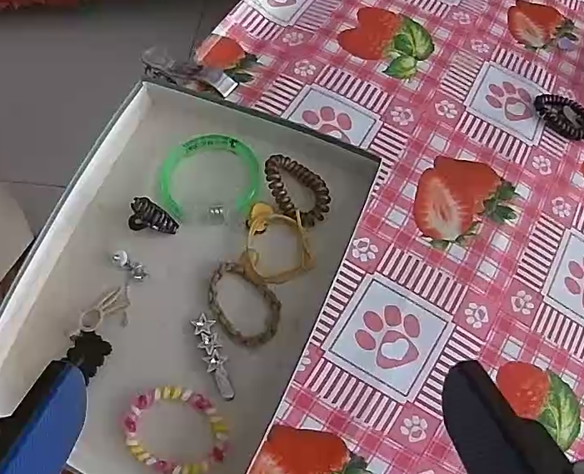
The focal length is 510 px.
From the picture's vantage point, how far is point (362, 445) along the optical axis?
0.327m

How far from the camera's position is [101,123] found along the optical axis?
105.6cm

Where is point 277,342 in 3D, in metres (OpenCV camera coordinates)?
(-0.009, 0.073, 0.349)

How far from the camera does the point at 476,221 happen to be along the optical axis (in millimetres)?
385

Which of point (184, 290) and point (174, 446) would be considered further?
point (184, 290)

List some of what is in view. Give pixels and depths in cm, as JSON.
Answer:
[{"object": "tray", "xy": [43, 281], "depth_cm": 36.7}]

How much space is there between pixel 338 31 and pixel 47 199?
0.786 meters

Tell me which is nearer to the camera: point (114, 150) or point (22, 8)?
point (114, 150)

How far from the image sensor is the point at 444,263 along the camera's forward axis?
0.374 metres

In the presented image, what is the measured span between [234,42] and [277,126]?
12.7 centimetres

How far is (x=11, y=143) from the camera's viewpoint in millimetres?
1049

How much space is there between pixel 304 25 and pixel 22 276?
33.8 centimetres

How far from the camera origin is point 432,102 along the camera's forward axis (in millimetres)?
426

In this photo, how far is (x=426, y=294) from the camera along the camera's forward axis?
0.365 m

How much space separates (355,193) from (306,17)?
0.660 ft

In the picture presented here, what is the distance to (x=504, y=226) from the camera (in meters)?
0.384

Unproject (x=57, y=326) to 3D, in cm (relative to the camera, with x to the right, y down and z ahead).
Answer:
(-17.6, 6.8, 35.4)
